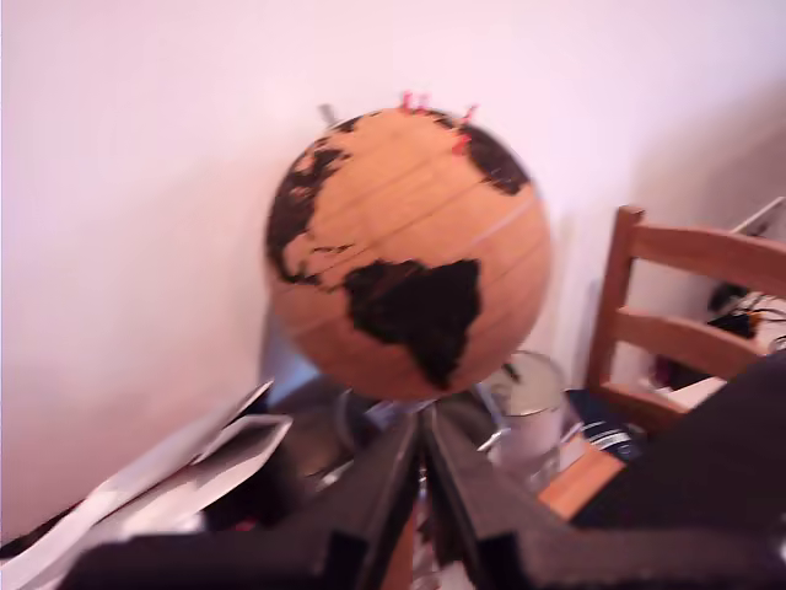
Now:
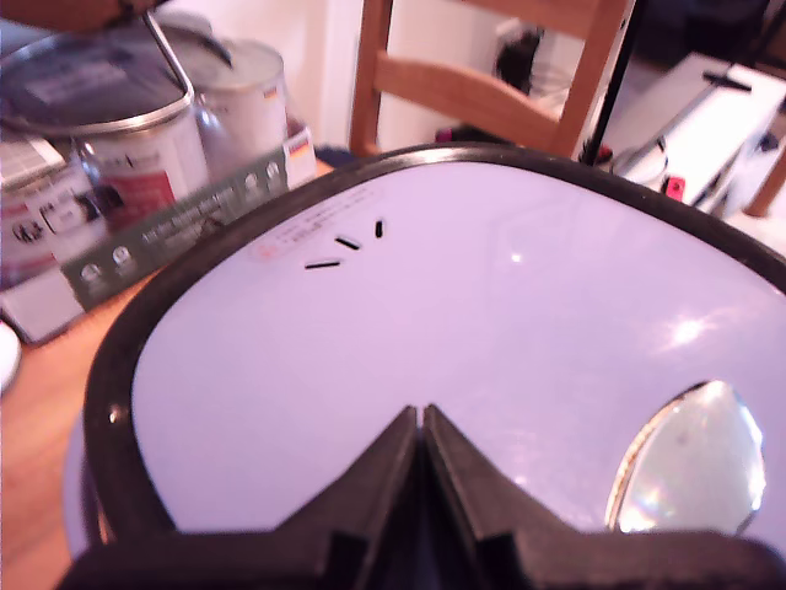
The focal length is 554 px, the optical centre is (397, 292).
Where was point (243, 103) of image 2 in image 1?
[532, 421]
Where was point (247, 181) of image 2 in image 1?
[531, 478]
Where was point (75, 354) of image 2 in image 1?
out of view
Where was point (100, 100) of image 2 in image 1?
hidden
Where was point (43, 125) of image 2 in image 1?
hidden
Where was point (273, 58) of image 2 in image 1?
[549, 370]
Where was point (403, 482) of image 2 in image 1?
on the gripper
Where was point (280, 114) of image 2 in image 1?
[559, 420]
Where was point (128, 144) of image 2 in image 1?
hidden
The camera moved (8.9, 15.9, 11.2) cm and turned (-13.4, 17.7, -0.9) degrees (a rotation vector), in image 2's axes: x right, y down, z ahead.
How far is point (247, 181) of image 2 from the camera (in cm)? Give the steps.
Same point in image 1: (531, 478)
Lens distortion: small
With the camera's turn undone = (531, 478) rotated by (13.4, -17.7, 0.9) degrees = (353, 339)
Shift in y = 339 - 181 = 158 px
Pixels from centre = 339 - 292 = 47 px
Depth = (focal length * move down - pixels from centre * move ahead) / shift = (554 * 15.9 - 47 * 11.2) / 158 = (8808.6 - 526.4) / 158 = 8282.2 / 158 = 52.4 cm
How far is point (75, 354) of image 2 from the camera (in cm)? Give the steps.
Same point in image 1: out of view, so can't triangulate
Estimated depth ~ 42.6 cm
